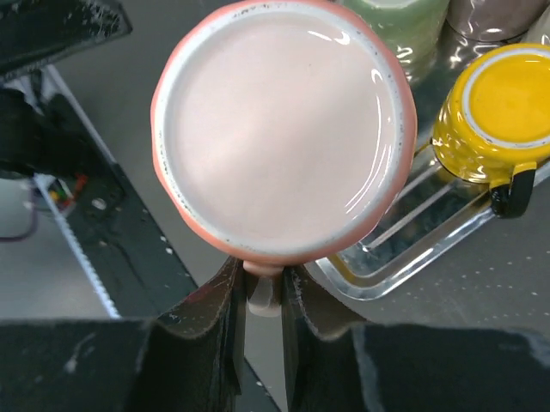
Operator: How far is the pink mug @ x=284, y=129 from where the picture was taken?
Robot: around 9.0 cm
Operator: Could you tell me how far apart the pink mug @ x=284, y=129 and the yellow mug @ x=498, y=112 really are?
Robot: around 20.9 cm
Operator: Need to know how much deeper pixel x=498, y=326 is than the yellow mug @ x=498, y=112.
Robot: around 7.0 cm
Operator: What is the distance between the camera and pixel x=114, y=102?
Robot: around 45.3 cm
